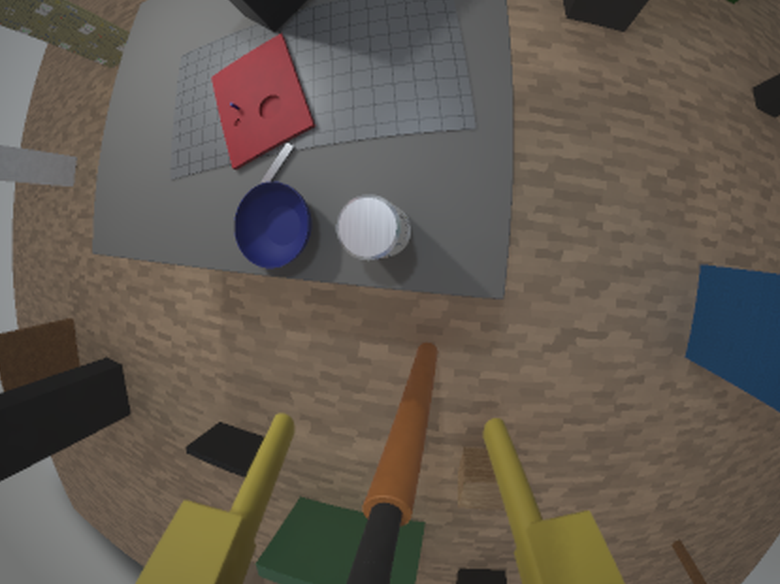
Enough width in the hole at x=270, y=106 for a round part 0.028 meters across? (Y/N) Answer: Y.
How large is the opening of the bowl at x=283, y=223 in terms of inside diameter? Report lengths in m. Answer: 0.124
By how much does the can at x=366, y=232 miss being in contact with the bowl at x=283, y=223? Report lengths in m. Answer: 0.062
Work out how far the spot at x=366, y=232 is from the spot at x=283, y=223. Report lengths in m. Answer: 0.193
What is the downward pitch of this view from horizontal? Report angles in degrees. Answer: 77
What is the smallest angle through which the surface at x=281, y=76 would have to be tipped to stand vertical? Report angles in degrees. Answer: 90
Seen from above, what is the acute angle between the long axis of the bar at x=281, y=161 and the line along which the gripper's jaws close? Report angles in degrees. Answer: 53
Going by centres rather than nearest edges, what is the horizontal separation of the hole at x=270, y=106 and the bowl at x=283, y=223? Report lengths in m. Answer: 0.199
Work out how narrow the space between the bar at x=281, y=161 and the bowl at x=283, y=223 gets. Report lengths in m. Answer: 0.017
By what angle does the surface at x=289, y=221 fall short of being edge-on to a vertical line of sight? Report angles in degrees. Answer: 88
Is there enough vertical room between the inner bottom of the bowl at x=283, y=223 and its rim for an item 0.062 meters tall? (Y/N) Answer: N.
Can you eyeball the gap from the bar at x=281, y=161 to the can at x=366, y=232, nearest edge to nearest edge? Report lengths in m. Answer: 0.157
